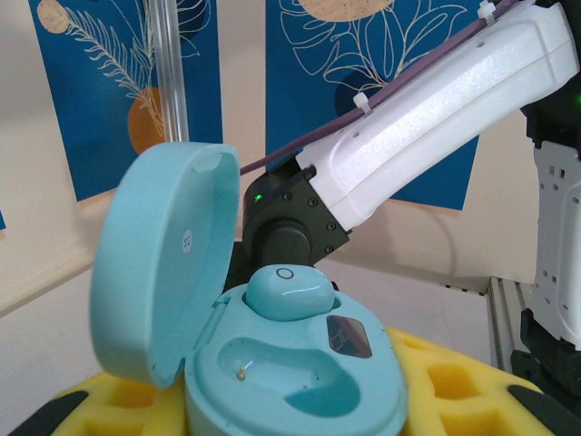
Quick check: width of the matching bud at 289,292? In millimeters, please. 21 mm
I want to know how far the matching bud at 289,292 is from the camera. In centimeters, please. 7.9 cm
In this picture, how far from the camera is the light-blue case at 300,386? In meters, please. 0.064 m
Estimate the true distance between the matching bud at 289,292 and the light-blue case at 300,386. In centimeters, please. 2.0 cm
